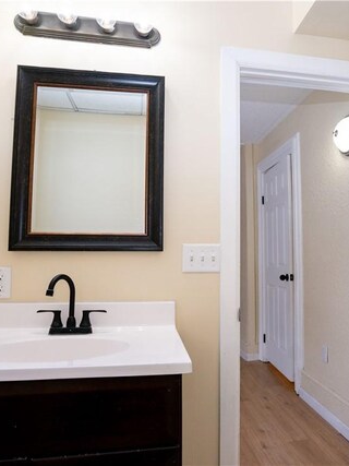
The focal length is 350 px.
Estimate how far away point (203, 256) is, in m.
1.437
